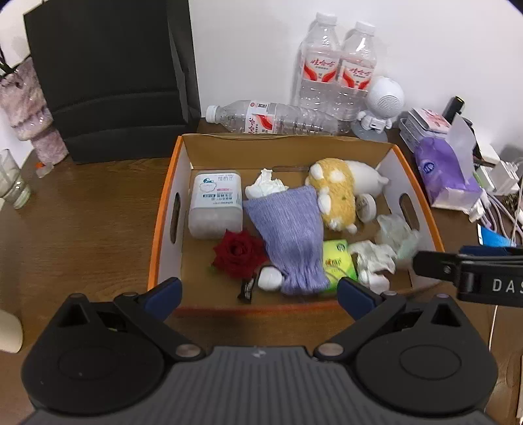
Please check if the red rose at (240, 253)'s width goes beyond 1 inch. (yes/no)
Yes.
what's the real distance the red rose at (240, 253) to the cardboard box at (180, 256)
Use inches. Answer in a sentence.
The direct distance between the red rose at (240, 253) and the cardboard box at (180, 256) works out to 3.0 inches.
